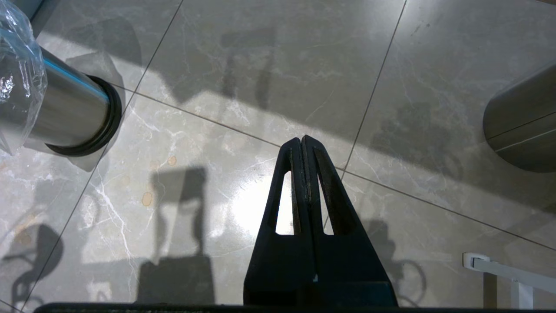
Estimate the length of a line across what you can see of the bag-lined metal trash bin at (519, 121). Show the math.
True span ~ 19.3 cm
Opposite edges: (519, 79), (519, 167)
Span in the image = 167 - 79 = 88 px
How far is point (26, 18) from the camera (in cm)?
50.3
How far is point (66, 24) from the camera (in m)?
0.805
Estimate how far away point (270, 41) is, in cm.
74.5
